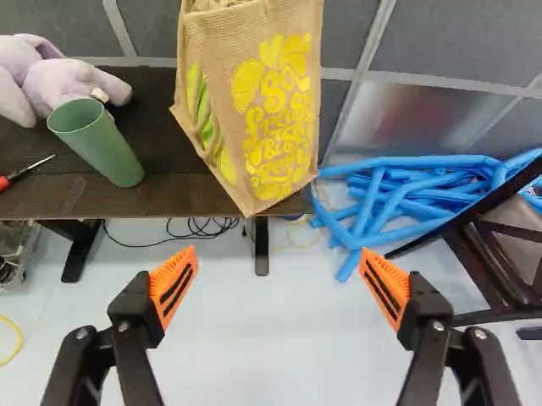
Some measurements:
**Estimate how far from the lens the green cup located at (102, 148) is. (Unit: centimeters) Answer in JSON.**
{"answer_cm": 35.7}

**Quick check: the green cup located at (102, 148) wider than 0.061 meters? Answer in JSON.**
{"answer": true}

